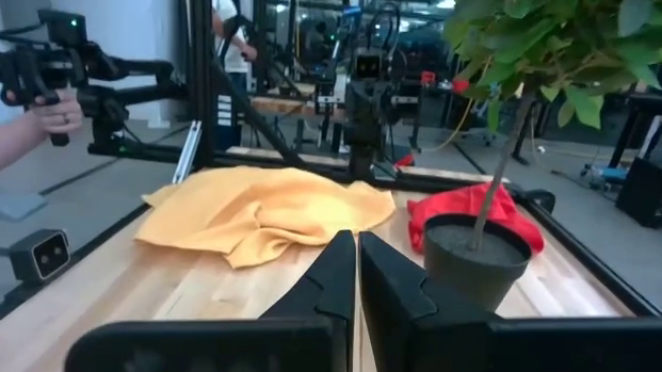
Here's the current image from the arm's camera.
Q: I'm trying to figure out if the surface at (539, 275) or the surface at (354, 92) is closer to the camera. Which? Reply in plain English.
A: Between the surface at (539, 275) and the surface at (354, 92), the one more in the foreground is the surface at (539, 275).
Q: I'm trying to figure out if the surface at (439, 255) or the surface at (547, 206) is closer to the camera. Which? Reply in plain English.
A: Between the surface at (439, 255) and the surface at (547, 206), the one more in the foreground is the surface at (439, 255).
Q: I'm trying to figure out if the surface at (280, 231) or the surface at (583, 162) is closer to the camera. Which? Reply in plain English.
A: Between the surface at (280, 231) and the surface at (583, 162), the one more in the foreground is the surface at (280, 231).
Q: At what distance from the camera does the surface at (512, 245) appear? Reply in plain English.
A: The surface at (512, 245) has a depth from the camera of 16.4 in.
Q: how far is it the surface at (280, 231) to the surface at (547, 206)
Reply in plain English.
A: Taking depth into account, the surface at (280, 231) and the surface at (547, 206) are 24.1 in apart.
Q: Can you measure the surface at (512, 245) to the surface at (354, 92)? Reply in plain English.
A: A straight line from the surface at (512, 245) to the surface at (354, 92) would be 17.3 in long.
